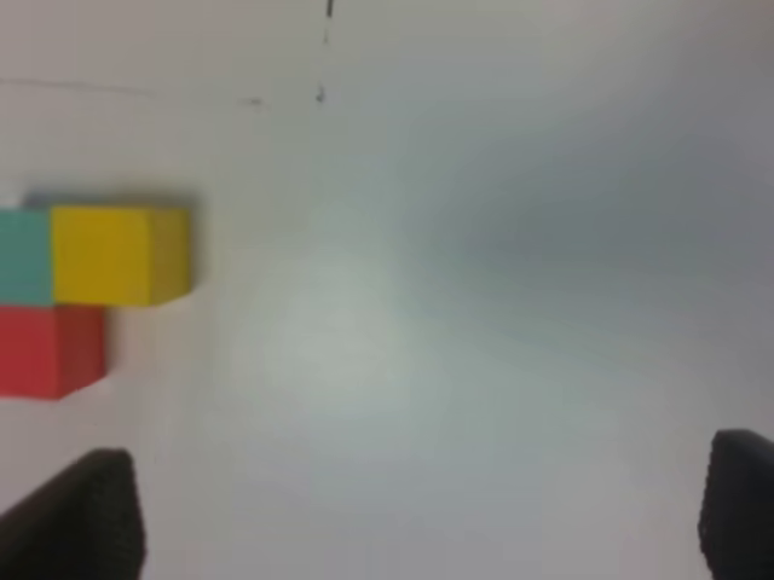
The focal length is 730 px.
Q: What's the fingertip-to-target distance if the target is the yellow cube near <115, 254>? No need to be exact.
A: 20 cm.
